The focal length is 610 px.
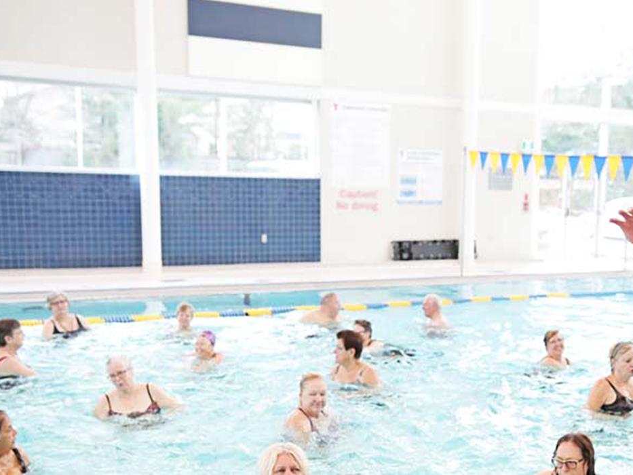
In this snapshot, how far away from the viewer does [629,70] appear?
1218cm

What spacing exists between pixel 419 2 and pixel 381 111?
2040 mm

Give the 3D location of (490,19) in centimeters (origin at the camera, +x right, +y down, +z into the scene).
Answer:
(316, -395, 1065)

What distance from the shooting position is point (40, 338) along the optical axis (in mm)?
6361

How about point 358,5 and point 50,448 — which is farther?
point 358,5

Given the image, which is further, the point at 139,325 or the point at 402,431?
the point at 139,325

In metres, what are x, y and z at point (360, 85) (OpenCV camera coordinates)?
(0.77, -2.55, 10.19)

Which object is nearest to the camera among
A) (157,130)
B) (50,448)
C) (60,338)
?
(50,448)

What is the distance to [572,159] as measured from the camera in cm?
860

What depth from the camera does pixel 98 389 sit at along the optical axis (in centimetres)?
505

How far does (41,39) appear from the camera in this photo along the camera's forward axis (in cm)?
888

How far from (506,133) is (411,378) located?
7111 mm

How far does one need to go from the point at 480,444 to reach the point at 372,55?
25.2 ft

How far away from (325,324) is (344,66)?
5032mm

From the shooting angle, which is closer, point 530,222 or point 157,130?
point 157,130

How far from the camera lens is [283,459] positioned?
258 cm

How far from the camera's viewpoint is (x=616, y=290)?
8.98m

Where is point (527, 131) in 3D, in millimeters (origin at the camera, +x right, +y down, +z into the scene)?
(3995, -2008, 11039)

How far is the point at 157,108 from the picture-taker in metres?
9.24

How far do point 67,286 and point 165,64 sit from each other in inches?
139

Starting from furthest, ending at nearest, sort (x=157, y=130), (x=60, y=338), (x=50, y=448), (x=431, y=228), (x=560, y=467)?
(x=431, y=228) > (x=157, y=130) > (x=60, y=338) > (x=50, y=448) > (x=560, y=467)

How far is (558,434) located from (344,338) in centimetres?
169

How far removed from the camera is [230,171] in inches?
390
